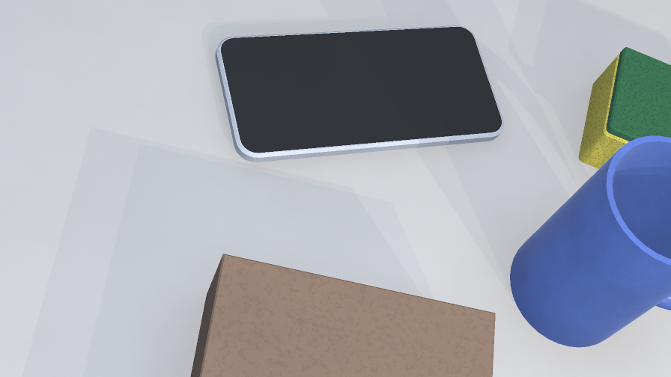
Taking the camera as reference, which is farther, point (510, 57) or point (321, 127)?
point (510, 57)

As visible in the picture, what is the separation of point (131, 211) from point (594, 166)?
0.262 m

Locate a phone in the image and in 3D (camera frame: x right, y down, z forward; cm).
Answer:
(356,92), at (1.1, -5.3, 57.2)

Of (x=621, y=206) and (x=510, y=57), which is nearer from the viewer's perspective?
(x=621, y=206)

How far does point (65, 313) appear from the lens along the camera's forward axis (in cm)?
48.4

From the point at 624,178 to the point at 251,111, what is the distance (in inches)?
7.57

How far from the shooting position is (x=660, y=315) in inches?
22.32

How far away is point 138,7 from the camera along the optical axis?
0.571m

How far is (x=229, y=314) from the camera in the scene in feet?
1.474

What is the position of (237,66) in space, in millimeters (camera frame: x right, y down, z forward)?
(-52, -65, 560)

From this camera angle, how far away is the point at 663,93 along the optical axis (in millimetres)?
585

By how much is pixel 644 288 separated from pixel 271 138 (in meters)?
0.200

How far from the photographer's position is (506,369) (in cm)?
52.9

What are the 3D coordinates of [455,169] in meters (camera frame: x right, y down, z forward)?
(0.066, -0.010, 0.576)

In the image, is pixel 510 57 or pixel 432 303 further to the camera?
pixel 510 57

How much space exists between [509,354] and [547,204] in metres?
0.094

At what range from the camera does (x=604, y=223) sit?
1.518 feet

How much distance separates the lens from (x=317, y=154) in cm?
55.3
